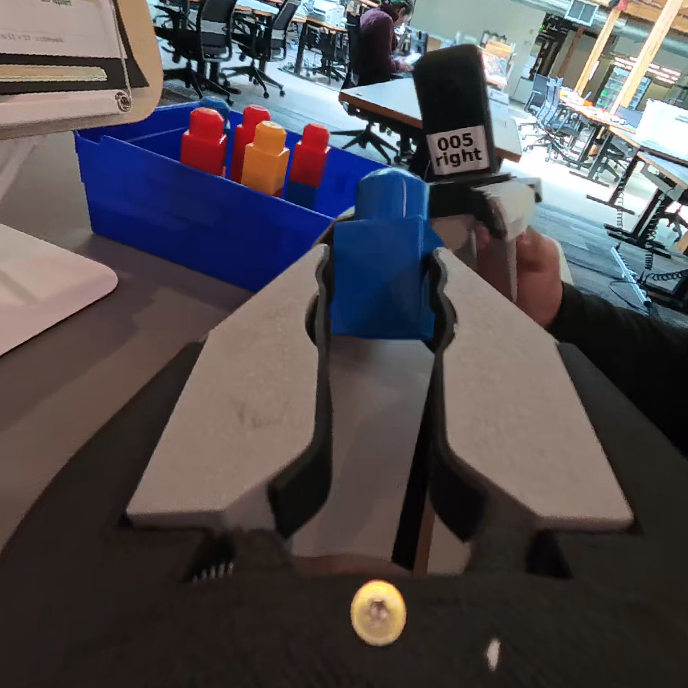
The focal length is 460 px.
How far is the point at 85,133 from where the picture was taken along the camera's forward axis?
39.9 cm

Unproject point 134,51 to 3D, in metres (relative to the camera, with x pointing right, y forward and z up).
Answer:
(-0.150, 0.325, 0.216)

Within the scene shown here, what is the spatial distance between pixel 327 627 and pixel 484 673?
16 mm

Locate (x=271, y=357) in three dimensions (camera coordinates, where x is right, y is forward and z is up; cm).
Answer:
(-1.3, 9.2, -0.2)

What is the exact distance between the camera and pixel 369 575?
2.22 inches

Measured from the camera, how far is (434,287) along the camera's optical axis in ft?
0.409

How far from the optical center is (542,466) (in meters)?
0.070

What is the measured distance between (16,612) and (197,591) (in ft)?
0.072

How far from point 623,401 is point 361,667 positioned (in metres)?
0.060

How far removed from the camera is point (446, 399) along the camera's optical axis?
0.081 meters

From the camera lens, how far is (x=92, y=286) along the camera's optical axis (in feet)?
1.251

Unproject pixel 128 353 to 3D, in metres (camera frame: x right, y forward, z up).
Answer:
(-0.147, 0.339, -0.002)

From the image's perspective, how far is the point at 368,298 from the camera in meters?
0.146

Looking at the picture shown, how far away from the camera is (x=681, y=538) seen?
60mm

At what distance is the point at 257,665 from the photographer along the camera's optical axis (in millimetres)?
51
